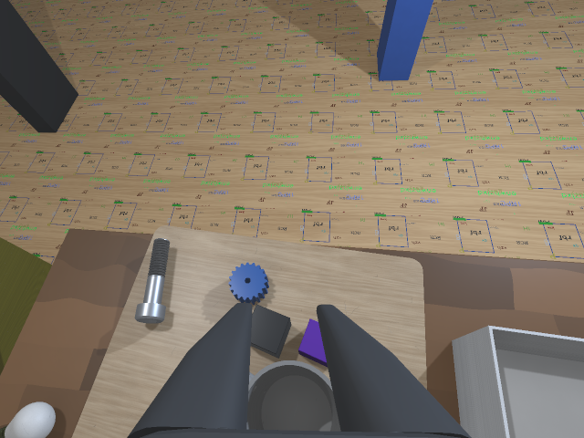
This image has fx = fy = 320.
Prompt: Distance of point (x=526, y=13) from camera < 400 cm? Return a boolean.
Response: True

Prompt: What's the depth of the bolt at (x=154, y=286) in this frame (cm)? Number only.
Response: 34.1

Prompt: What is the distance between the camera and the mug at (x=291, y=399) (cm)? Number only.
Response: 30.4

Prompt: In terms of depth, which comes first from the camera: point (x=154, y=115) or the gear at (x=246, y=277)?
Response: gear at (x=246, y=277)

